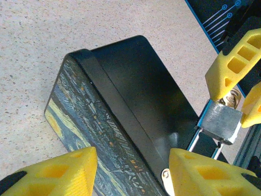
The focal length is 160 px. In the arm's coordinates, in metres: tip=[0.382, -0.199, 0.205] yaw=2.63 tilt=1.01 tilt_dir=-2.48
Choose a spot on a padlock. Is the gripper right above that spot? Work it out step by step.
Padlock: at (222, 123)
Where the gripper would land: (68, 163)
Error right in the image ≈ 0.071 m
Error up in the image ≈ 0.026 m
Image right, in the arm's axes = (cos(yaw), sin(yaw)) = (cos(2.63), sin(2.63)) = (-0.872, 0.490)
Image up, in the arm's axes = (-sin(yaw), cos(yaw)) = (-0.490, -0.872)
Move = error right * image right + error up * image up = 0.071 * (-0.872, 0.490) + 0.026 * (-0.490, -0.872) = (-0.075, 0.012) m
Target = tip + move = (0.382, -0.199) + (-0.075, 0.012) = (0.307, -0.187) m
Distance to move = sqrt((-0.075)^2 + 0.012^2) = 0.076 m
Lined up (within 0.02 m)? 0.076 >= 0.02, so no
